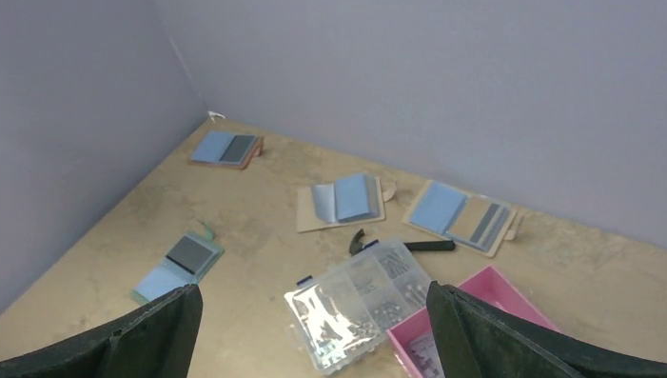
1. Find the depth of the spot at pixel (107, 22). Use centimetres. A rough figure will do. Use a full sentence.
The spot at pixel (107, 22) is at a depth of 81 cm.
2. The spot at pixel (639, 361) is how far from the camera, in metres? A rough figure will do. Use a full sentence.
The distance between the lens and the spot at pixel (639, 361) is 0.07 m.
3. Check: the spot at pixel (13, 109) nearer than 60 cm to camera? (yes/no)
No.
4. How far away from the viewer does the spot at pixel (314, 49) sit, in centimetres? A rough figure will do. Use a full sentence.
From the viewpoint of this photo, the spot at pixel (314, 49) is 71 cm away.
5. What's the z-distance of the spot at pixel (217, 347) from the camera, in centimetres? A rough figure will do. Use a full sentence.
The distance between the lens and the spot at pixel (217, 347) is 63 cm.
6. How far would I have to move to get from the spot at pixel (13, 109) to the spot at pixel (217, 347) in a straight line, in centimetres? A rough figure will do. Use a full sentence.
From the spot at pixel (13, 109) to the spot at pixel (217, 347) it is 56 cm.
